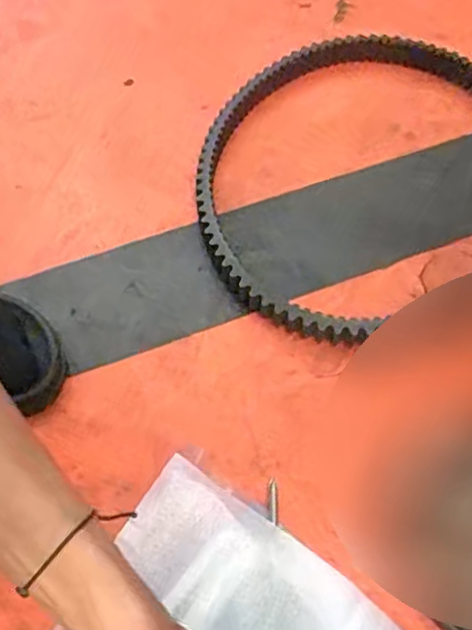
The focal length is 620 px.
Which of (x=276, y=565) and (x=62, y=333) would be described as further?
(x=62, y=333)

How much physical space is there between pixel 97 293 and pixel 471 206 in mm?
335

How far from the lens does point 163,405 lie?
0.463 meters

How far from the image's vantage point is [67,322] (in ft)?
1.624

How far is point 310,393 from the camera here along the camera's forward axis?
464 millimetres

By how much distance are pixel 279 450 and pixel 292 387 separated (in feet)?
0.163

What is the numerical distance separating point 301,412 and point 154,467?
11.6 centimetres

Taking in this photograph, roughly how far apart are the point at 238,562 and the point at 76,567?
15.1 cm

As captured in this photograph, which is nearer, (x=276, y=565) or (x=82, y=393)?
(x=276, y=565)

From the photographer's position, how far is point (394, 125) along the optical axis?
61.1 cm

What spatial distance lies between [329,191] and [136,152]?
18.9 cm

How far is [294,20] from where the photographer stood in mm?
764

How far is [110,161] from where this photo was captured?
1.970 ft

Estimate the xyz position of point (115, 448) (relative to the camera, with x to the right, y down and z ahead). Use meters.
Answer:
(-0.088, 0.097, 0.443)

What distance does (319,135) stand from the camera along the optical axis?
62.2 centimetres

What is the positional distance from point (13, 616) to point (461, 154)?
52.2 cm

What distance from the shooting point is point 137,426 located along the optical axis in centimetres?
45.4

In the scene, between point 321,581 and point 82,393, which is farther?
point 82,393

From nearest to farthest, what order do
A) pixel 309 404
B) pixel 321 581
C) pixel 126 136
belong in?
pixel 321 581, pixel 309 404, pixel 126 136

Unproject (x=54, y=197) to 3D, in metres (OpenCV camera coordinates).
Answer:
(-0.166, -0.107, 0.569)

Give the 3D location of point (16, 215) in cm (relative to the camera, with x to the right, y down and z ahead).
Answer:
(-19.9, -9.0, 56.3)

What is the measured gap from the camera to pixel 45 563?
24.5cm

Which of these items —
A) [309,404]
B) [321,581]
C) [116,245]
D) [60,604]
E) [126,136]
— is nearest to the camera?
[60,604]
